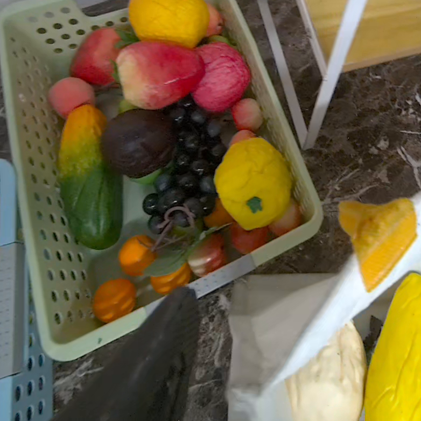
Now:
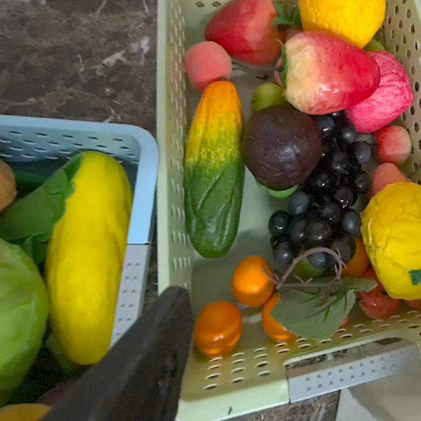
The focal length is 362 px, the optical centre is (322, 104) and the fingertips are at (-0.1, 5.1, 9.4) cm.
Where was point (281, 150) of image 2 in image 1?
[126, 143]
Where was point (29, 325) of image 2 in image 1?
out of view
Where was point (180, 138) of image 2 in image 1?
[52, 161]
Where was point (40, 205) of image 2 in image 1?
out of view
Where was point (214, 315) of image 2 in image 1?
[106, 289]
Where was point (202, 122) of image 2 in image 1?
[66, 142]
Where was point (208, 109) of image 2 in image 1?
[70, 130]
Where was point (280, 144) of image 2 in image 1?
[123, 139]
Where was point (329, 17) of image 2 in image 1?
[150, 28]
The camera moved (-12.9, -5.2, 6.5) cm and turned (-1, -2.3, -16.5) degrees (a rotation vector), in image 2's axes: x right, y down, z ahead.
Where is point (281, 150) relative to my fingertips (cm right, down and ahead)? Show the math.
Match in image 1: (126, 143)
Lens distortion: small
Corrected for the turn = (126, 143) rotated by (1, 2.3, 16.5) degrees = (142, 82)
Shift in x = 142 − 281 = -139 px
Pixels from centre = 142 − 322 = -180 px
Depth = (focal length × move right − pixels from centre × move ahead) / shift = (362 × (-12.9) − (-180) × 6.5) / (-139) = (-4669.8 − (-1170)) / (-139) = -3499.8 / (-139) = 25.2 cm
Right of the camera ≈ -2.9 cm
Down from the camera ≈ 3.0 cm
From the fingertips = (right, down, depth) − fingertips = (-2.9, 3.0, 25.2) − (-0.1, 5.1, 9.4) = (-2.8, -2.1, 15.8) cm
Would closing now pinch that exact spot? no
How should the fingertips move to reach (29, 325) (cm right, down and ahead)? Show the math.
Match in image 1: out of view, so can't triangulate
Depth by eye ≈ 19.1 cm
Right of the camera ≈ -15.5 cm
Down from the camera ≈ 11.0 cm
From the fingertips = (right, down, depth) − fingertips = (-15.5, 11.0, 19.1) − (-0.1, 5.1, 9.4) = (-15.4, 5.9, 9.7) cm
Would closing now pinch that exact spot? no
